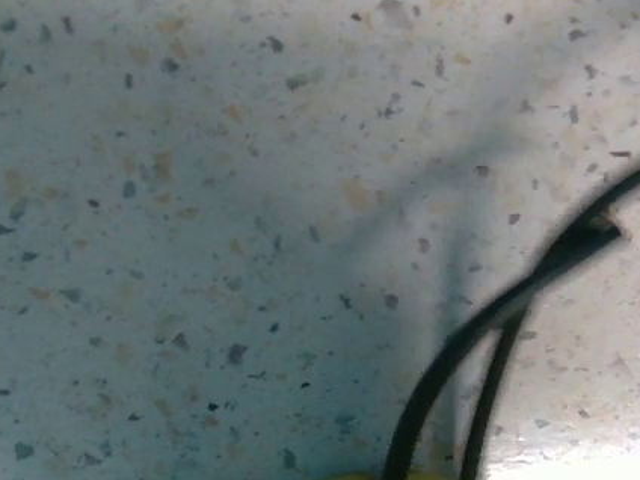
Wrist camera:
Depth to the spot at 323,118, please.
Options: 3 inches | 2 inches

3 inches

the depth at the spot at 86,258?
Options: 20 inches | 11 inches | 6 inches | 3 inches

3 inches

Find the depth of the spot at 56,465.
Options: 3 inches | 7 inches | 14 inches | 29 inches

3 inches

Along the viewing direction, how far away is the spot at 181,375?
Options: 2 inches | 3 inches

3 inches

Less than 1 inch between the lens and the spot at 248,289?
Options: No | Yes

No

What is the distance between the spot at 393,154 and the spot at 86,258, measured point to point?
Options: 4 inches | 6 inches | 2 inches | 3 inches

2 inches

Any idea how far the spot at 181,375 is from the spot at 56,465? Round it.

1 inch

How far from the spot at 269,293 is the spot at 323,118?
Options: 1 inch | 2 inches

1 inch

